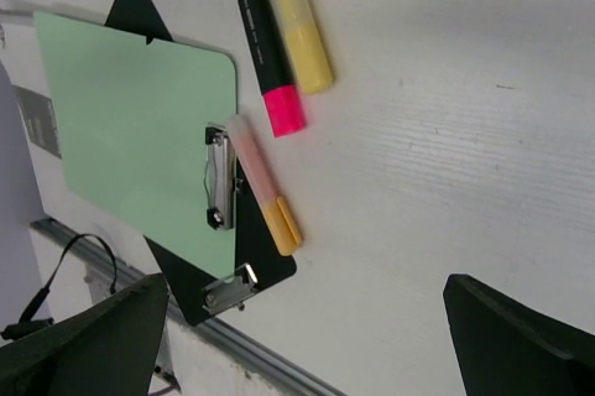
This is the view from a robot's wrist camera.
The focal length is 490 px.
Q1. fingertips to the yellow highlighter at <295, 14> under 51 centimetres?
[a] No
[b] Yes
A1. b

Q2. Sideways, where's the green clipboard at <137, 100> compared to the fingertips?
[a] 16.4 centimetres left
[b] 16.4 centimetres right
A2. a

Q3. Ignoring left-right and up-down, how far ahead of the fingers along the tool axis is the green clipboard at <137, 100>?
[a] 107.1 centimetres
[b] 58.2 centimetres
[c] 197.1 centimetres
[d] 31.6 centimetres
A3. d

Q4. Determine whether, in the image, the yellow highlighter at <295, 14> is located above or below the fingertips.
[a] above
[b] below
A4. a

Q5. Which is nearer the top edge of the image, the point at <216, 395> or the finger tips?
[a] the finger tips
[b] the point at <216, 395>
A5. a

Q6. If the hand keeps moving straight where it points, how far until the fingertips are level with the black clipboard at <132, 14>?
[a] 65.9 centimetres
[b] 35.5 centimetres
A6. b

